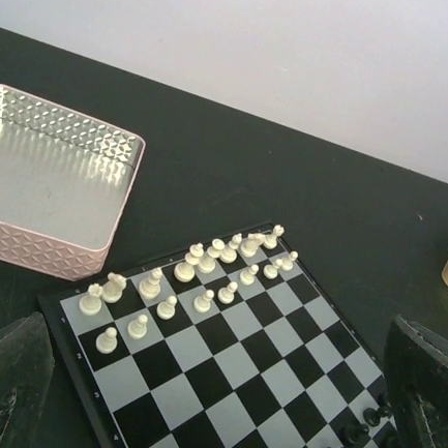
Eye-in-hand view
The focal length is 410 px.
the black pawn @ (354, 431) left/right from fingers: Right 11.5 cm.
side offset from the fingertips to the board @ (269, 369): Right 4.3 cm.
TCP to the board along tool axis: 18.7 cm.
the black pawn @ (354, 431) distance from lens: 34.3 cm.
